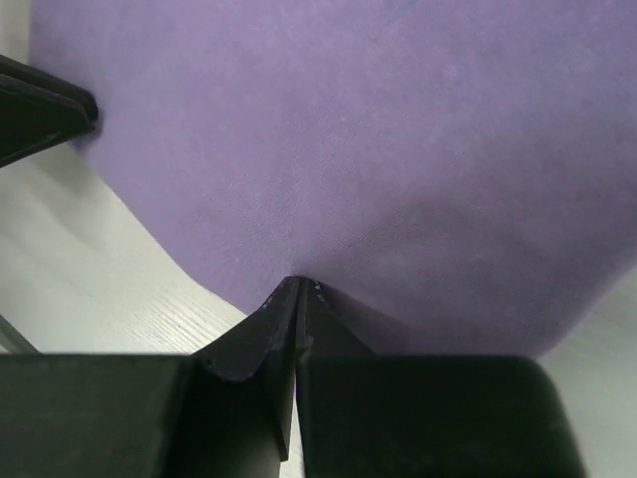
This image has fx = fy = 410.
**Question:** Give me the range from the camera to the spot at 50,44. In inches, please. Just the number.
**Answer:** 8

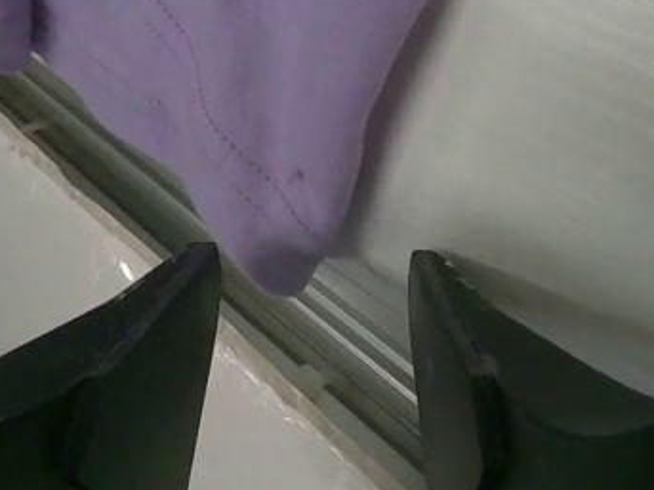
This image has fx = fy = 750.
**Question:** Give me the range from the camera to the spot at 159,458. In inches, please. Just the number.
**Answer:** 4

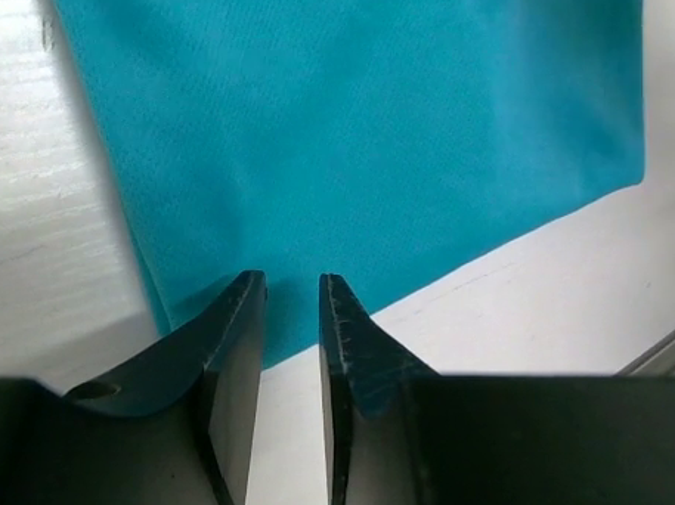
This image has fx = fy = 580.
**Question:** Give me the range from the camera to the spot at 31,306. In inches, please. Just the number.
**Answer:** 5

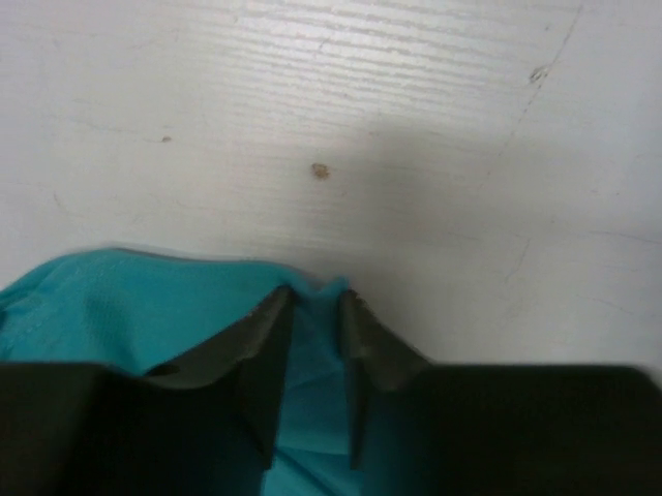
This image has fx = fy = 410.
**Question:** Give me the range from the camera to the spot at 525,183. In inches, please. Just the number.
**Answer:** 5

